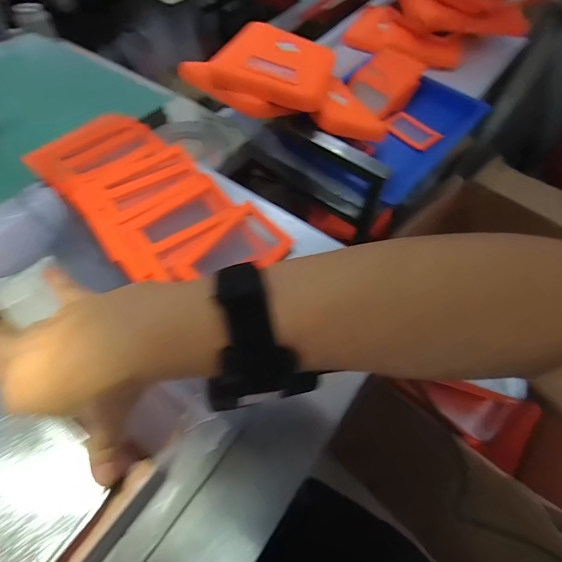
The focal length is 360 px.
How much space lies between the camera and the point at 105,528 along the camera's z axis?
22.1cm

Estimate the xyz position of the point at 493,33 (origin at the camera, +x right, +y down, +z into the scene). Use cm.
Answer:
(45.2, -52.5, 76.3)

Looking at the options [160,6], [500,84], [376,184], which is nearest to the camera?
[376,184]

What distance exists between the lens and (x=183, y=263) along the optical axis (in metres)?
0.321

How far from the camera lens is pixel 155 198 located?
1.126 ft

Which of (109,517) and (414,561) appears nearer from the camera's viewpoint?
(109,517)

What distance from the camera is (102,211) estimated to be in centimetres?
32.7

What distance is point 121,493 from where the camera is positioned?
22.9cm

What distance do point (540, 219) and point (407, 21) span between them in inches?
21.71

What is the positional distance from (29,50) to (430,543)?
106.4 centimetres

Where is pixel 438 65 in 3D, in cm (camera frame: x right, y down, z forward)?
(39.0, -53.3, 88.9)

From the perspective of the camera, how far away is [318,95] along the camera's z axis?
1.915 ft

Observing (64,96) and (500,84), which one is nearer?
(64,96)

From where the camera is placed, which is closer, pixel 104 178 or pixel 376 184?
pixel 104 178

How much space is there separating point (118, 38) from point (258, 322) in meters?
1.144

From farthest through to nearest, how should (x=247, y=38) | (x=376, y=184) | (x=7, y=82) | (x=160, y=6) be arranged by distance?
(x=160, y=6) → (x=247, y=38) → (x=376, y=184) → (x=7, y=82)

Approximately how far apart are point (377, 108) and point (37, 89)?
0.565m

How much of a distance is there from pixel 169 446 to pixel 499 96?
1.488m

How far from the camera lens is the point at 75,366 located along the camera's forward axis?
17.5cm

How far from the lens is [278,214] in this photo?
0.387 m

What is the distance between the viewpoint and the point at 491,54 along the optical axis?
2.657 feet

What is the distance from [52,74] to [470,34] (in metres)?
0.844

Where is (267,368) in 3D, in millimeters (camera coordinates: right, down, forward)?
(-7, 41, 170)
